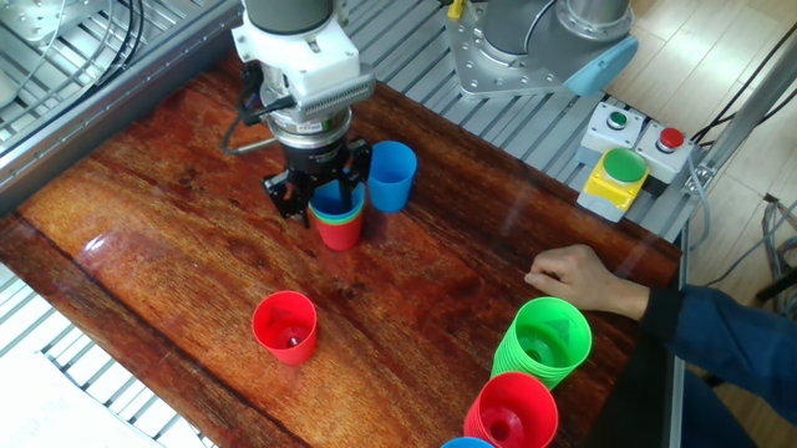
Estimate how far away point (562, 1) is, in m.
0.85
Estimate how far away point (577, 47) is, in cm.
84.7
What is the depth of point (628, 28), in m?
0.83
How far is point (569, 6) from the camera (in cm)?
82.4
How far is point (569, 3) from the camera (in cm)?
82.1
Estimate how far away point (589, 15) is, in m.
0.81
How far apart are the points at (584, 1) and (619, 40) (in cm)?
8.6
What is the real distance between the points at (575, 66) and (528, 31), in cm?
10.1
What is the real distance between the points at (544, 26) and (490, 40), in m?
0.13
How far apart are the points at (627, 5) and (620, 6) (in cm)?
1.0
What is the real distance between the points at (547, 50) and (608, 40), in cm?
9.8
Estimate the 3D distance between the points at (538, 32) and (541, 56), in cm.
3.7
